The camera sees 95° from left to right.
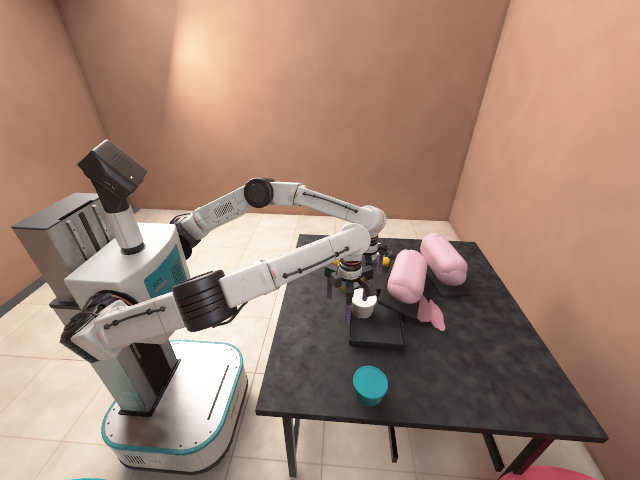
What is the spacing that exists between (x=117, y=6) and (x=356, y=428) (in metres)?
3.395

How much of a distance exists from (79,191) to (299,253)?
114.99 inches

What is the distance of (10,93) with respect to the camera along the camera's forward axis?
2.042 meters

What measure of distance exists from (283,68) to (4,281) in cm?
261.5

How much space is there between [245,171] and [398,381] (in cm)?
254.8

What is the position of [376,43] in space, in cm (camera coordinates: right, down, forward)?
(44.8, -155.9, 231.8)

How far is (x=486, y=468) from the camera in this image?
126.9cm

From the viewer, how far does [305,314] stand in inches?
46.60

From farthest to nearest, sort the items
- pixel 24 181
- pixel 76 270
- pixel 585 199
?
pixel 24 181
pixel 585 199
pixel 76 270

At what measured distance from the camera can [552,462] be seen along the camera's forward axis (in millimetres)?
1290

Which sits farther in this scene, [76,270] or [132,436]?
[132,436]

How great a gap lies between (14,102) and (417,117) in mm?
3073

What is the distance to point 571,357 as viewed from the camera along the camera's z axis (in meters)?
1.440

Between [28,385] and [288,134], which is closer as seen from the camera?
[28,385]

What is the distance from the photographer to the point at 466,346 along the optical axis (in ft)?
3.481

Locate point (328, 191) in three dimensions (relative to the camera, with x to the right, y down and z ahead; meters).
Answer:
(0.088, -0.503, 3.032)

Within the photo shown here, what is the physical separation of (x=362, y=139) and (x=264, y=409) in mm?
2416

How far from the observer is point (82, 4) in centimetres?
231.8

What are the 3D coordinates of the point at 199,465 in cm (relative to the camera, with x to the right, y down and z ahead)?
(-47.9, 89.6, 116.0)

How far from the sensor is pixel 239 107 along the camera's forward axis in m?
2.650

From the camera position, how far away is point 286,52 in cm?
239.5

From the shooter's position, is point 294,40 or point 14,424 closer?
point 14,424

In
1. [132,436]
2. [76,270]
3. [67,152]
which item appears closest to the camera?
[76,270]
